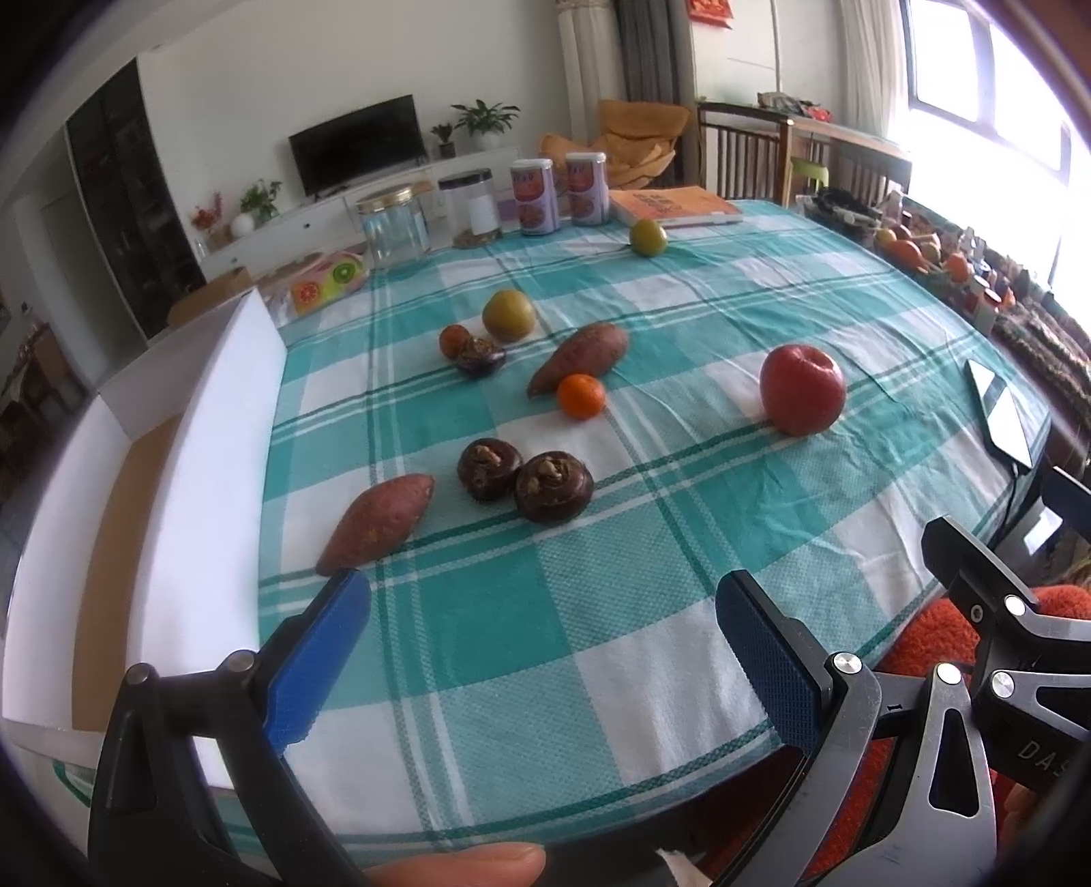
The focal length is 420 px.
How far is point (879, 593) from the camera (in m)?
0.182
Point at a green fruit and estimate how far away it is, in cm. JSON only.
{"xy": [509, 318], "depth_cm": 36.7}
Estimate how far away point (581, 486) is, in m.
0.244
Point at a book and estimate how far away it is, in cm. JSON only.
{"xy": [676, 207], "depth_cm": 58.2}
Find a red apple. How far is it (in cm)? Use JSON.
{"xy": [801, 376], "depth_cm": 23.9}
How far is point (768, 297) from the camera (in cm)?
41.0
